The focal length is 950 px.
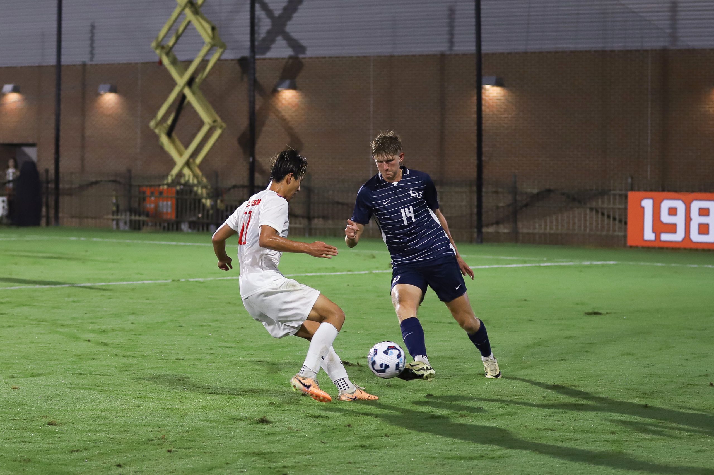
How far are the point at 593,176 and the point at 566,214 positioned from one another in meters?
1.46

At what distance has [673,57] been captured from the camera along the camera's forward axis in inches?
1041

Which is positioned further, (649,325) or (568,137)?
(568,137)

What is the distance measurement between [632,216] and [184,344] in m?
16.9

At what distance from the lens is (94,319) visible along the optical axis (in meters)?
11.0

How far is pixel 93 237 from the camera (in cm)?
2792

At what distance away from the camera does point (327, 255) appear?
6.32 meters

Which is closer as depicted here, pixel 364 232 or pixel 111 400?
pixel 111 400

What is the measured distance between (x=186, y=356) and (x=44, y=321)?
117 inches

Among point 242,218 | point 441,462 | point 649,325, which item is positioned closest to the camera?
point 441,462

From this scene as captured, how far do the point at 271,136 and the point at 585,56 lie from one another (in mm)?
10475

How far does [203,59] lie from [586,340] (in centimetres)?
2469

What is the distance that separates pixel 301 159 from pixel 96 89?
29.5m

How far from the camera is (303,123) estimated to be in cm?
3108

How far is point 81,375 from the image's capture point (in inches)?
303

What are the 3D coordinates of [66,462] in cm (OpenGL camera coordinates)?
(-158, -122, -518)

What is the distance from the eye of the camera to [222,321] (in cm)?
1095

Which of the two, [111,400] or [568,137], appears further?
[568,137]

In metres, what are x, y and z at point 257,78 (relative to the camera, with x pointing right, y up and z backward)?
(-3.29, 5.26, -31.62)

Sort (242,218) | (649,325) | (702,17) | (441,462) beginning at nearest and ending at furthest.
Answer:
(441,462) → (242,218) → (649,325) → (702,17)

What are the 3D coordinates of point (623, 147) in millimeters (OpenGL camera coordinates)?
(7555, 2541, -27094)

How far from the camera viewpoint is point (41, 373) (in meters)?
7.73

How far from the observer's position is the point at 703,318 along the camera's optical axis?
1148 centimetres
